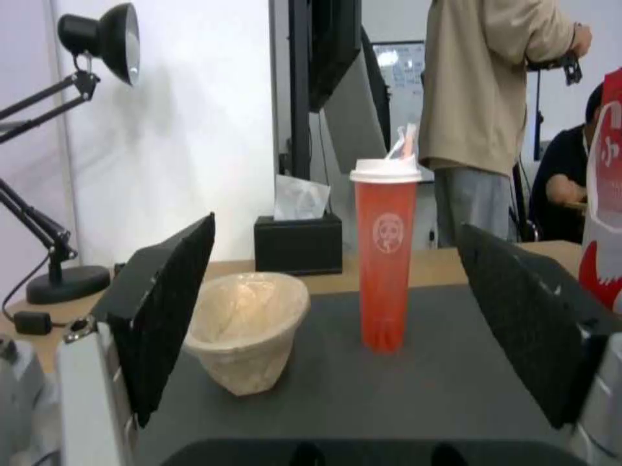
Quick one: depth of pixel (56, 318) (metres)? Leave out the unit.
0.564
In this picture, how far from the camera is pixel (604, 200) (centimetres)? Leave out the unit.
45.9
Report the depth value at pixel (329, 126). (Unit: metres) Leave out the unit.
2.099
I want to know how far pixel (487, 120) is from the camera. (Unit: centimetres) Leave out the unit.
112.5
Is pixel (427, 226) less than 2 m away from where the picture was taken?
No.
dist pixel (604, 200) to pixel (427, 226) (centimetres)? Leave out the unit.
256.2
